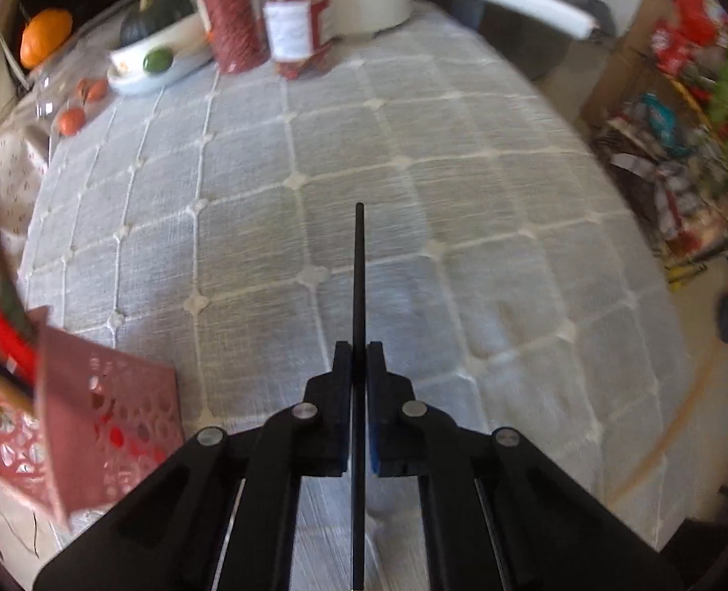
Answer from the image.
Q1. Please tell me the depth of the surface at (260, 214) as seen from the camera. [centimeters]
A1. About 17.9 cm.

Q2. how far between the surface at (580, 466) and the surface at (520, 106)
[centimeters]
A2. About 29.6 cm.

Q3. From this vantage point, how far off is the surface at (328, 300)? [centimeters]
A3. About 16.3 cm.

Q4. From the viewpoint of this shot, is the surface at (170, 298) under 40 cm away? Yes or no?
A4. Yes.

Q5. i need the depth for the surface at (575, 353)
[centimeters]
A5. About 15.2 cm.

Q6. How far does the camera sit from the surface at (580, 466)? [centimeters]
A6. About 12.7 cm.

